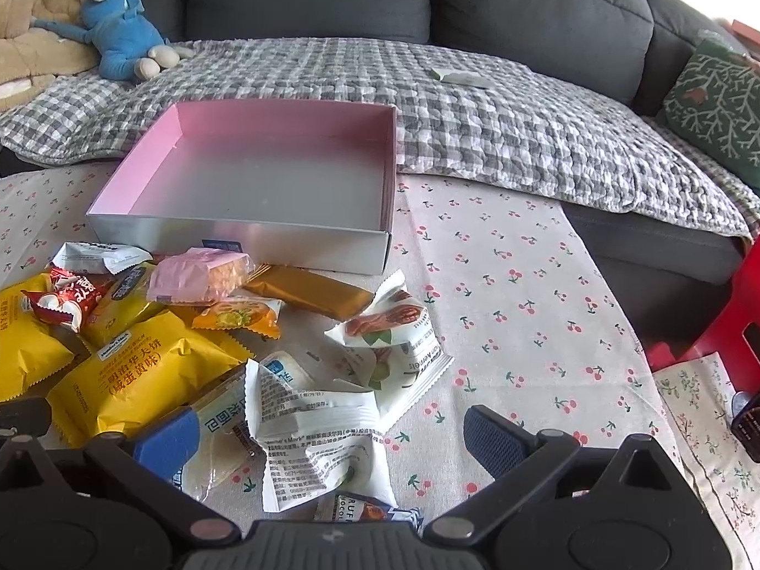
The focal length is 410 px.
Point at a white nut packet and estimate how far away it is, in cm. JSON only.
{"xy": [321, 440], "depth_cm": 17.5}
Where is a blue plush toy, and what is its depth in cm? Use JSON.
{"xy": [131, 48], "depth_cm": 60.2}
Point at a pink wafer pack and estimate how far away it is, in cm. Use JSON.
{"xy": [198, 276], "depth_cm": 22.5}
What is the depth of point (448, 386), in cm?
25.2
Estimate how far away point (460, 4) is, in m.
0.69
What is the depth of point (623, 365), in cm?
26.7
